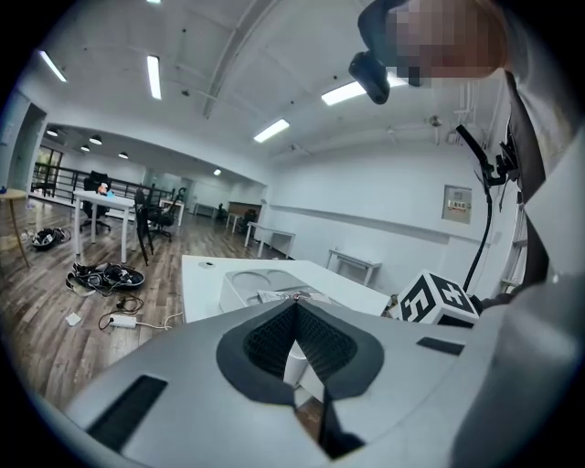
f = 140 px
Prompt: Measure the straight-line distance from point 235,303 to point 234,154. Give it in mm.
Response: 4627 millimetres

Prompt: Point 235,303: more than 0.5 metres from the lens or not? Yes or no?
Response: No

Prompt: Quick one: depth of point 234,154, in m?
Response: 3.735 metres

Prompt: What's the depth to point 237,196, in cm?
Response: 546.3 centimetres

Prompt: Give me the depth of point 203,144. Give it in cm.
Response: 309.6 centimetres

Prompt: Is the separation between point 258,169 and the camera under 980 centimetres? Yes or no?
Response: Yes

